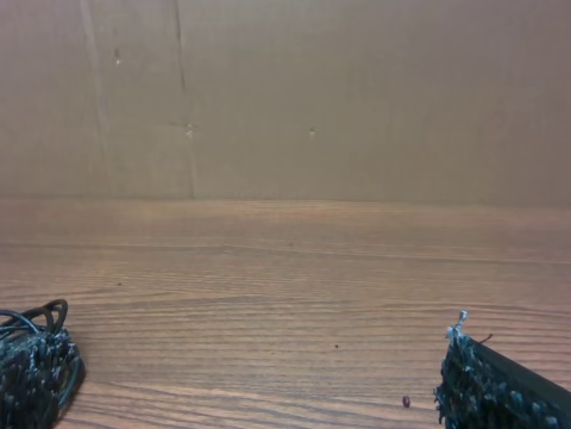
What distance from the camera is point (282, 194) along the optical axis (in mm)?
635

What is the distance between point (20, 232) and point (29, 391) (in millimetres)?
564

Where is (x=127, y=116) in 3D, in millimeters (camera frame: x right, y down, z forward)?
(-249, -155, 591)

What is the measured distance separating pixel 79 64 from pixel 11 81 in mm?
121

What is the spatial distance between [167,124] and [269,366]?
0.418 m

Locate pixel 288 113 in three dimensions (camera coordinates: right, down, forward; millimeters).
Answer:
(4, -151, 580)

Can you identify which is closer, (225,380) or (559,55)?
(225,380)

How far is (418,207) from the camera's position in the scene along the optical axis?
60.8 centimetres

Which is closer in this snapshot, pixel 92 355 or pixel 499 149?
pixel 92 355

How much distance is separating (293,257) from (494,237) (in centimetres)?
26.8

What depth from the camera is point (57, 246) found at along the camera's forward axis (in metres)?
0.499

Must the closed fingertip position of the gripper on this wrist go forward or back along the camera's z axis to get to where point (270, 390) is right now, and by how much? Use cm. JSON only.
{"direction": "forward", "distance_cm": 20.8}

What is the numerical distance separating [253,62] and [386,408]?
1.514 feet

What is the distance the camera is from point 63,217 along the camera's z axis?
57.8cm

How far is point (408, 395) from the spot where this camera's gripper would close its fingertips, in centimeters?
25.3

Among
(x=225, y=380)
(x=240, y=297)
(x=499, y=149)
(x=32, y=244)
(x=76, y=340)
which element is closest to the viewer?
(x=225, y=380)

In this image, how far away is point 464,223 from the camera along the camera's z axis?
0.562 metres

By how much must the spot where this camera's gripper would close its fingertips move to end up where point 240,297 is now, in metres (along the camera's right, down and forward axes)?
(-0.041, 0.053, 0.311)

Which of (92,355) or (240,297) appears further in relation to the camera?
(240,297)

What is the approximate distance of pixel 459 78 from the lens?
0.549 meters

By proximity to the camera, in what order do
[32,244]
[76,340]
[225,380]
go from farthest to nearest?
1. [32,244]
2. [76,340]
3. [225,380]

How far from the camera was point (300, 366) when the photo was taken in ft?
1.065

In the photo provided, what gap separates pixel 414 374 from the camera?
32.0 centimetres

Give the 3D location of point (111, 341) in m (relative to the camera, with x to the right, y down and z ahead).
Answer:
(-0.161, 0.117, 0.346)

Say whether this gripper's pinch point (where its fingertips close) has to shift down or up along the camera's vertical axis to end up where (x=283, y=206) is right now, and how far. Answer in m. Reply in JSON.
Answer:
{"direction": "up", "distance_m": 0.047}

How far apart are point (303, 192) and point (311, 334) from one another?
1.014ft

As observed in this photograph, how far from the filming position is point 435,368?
1.067 feet
